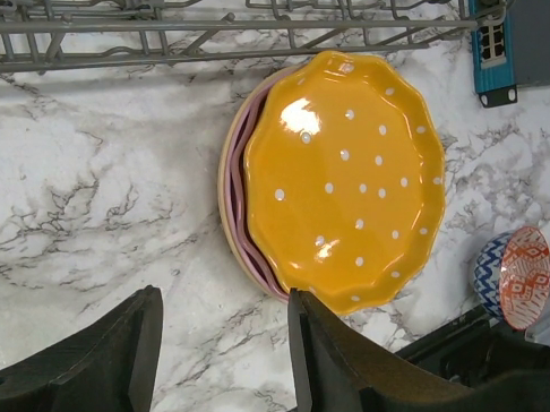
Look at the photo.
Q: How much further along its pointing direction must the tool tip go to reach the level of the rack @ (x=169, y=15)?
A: Approx. 24.2 centimetres.
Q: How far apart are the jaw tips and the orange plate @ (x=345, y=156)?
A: Approx. 23.1 centimetres.
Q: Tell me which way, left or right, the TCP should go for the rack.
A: Left.
